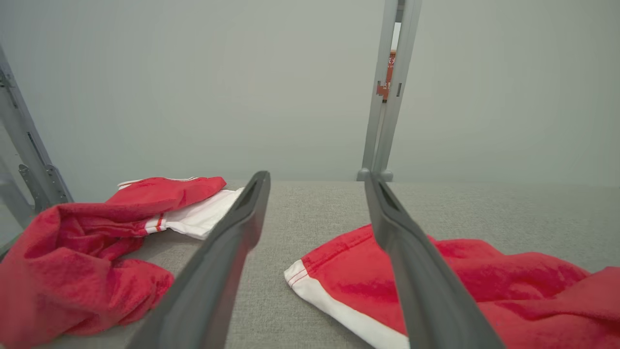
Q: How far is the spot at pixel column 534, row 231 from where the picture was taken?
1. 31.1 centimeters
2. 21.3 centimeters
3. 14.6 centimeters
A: 1.
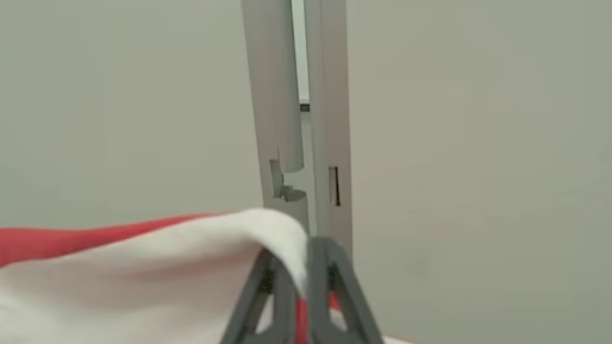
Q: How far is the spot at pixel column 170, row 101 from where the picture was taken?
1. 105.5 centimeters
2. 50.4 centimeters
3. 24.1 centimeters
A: 2.
